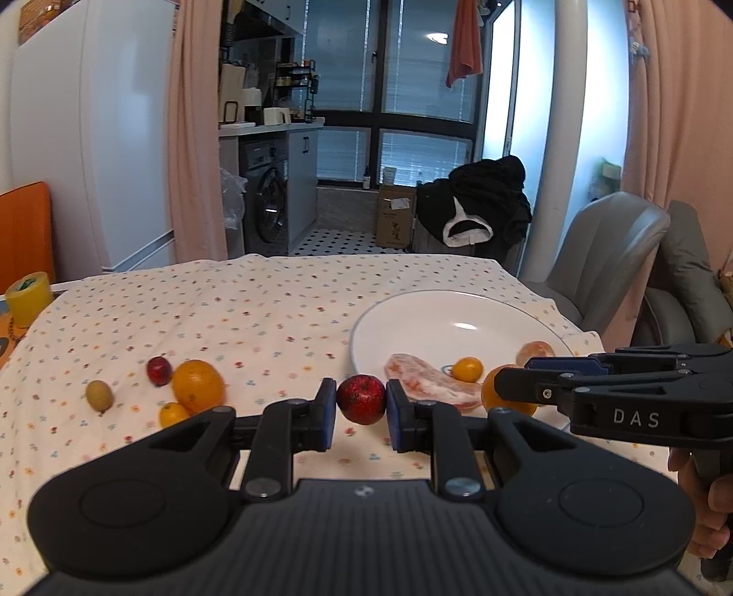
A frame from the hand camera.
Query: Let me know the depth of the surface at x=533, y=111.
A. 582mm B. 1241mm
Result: B
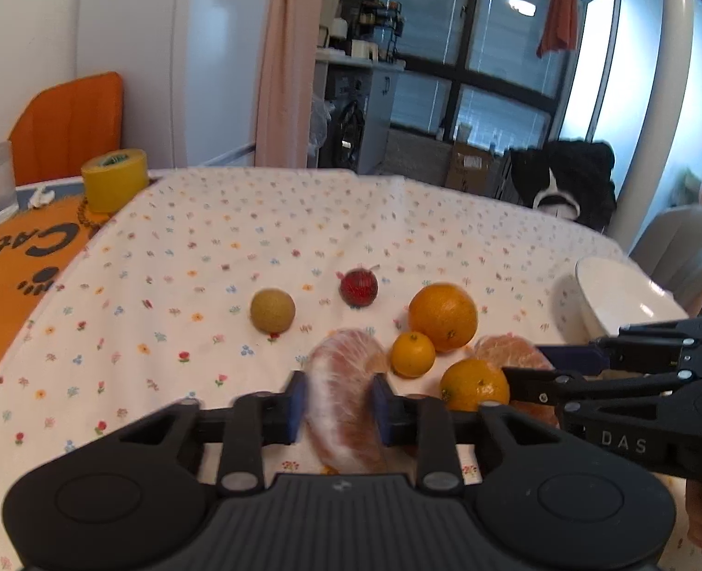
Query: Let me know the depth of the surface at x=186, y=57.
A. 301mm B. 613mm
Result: B
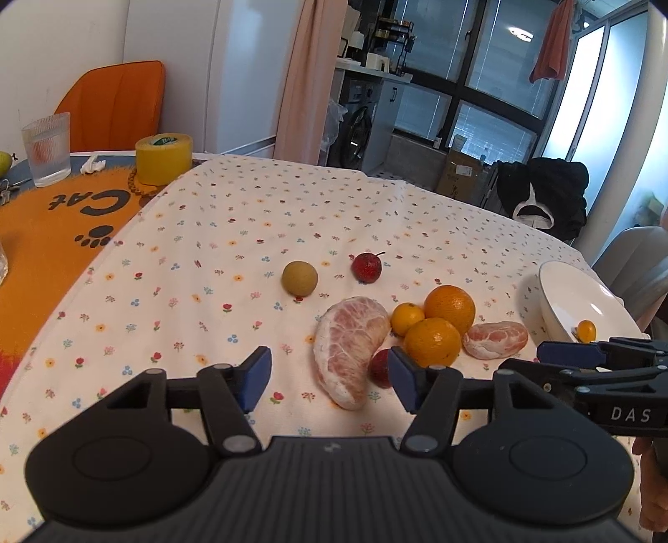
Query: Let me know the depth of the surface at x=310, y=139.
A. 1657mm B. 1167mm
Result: B
